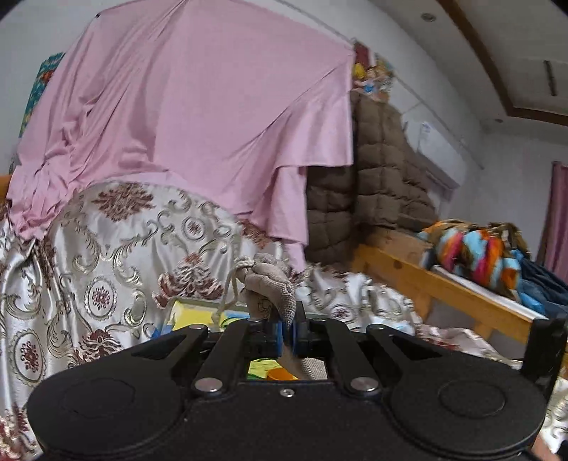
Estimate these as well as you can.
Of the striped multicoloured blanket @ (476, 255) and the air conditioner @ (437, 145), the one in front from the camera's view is the striped multicoloured blanket.
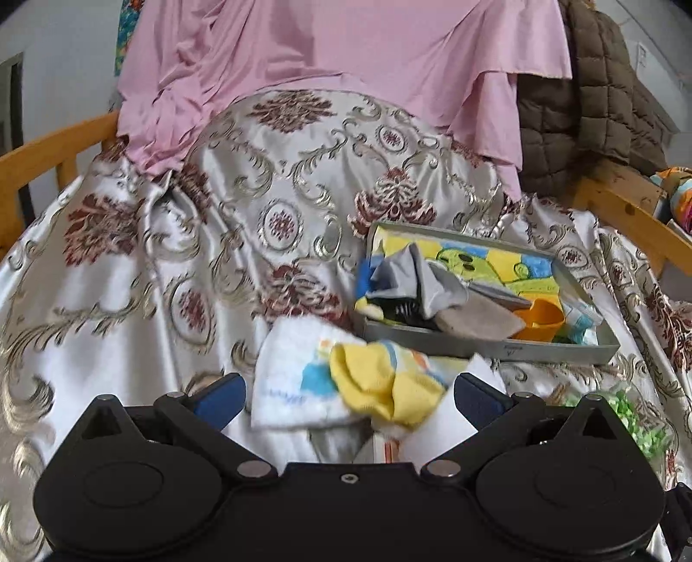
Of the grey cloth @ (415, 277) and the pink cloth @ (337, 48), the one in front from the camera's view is the grey cloth.
